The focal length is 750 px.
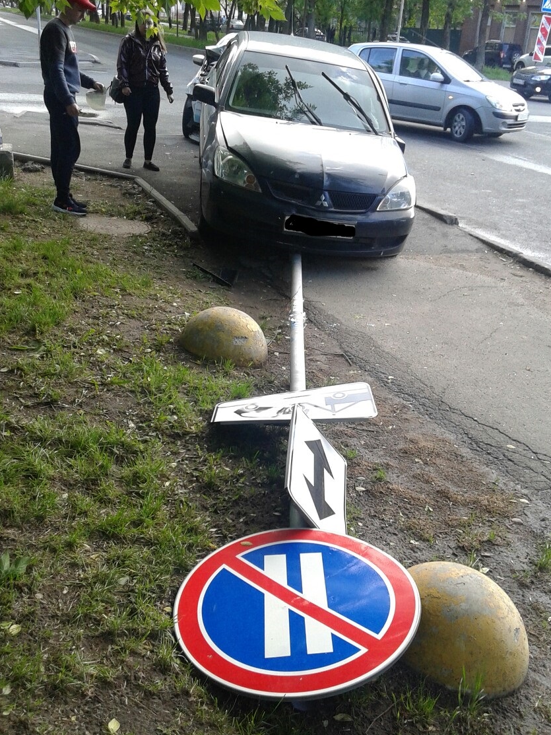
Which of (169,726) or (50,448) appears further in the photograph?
(50,448)

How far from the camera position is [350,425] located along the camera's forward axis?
14.5 feet

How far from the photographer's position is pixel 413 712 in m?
2.47

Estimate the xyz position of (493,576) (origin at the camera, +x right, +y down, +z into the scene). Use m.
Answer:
(0.94, 0.90, 3.20)

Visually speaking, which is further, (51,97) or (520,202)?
(520,202)

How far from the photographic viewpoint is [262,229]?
6623 mm

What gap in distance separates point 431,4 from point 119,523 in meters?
43.3

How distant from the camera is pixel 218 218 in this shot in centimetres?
676

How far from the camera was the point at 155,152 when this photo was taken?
11.6 meters

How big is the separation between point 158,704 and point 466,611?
3.63 ft

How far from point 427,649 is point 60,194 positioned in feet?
20.6

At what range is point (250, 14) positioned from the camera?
560 cm

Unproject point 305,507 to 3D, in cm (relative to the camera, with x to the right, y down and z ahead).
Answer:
(12, 58, 308)

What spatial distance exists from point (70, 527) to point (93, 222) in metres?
4.90

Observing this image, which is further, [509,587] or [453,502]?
[453,502]

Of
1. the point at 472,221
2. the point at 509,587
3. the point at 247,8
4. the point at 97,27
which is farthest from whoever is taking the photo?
the point at 97,27

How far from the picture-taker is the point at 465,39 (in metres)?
52.2

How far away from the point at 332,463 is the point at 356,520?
29 cm

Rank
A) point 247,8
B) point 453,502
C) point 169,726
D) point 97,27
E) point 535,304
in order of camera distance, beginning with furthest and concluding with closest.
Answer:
1. point 97,27
2. point 535,304
3. point 247,8
4. point 453,502
5. point 169,726

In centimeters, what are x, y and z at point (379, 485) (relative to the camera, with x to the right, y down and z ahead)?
(53, 60, 381)

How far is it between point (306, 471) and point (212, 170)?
4257 mm

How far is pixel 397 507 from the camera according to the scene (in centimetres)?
363

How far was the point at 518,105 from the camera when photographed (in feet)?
51.9
